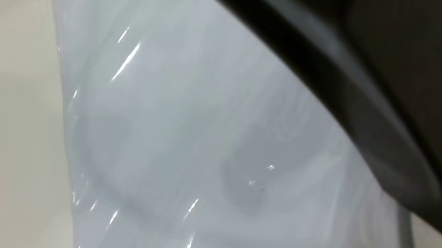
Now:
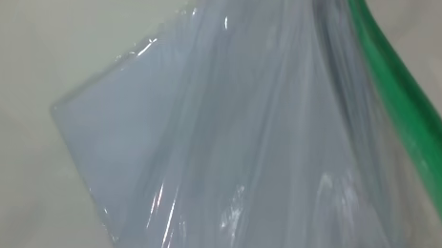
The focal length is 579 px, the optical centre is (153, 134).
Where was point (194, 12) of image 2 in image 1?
out of view
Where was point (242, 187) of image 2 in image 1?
[332, 206]
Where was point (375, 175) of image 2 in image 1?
out of view
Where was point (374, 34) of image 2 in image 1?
out of view
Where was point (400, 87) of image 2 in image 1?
out of view
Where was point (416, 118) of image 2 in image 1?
out of view
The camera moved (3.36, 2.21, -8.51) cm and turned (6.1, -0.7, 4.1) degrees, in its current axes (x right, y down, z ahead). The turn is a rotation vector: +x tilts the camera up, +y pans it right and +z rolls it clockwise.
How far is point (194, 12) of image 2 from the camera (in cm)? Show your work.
Match in image 1: out of view, so can't triangulate
Estimated depth ≈ 38.3 cm
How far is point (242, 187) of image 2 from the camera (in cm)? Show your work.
Match in image 1: (332, 206)
Lens distortion: small
With the camera's turn undone = (332, 206) rotated by (-6.1, 0.7, -4.1) degrees = (350, 256)
Disparity in x = 350 - 242 = 108 px
Pixels from centre = 350 - 153 = 197 px
Depth = (focal length · move right - pixels from centre · move ahead) / disparity = (579 · 3.36 - 197 · (-8.51)) / 108 = (1945.44 - (-1676.47)) / 108 = 3621.91 / 108 = 33.5 cm
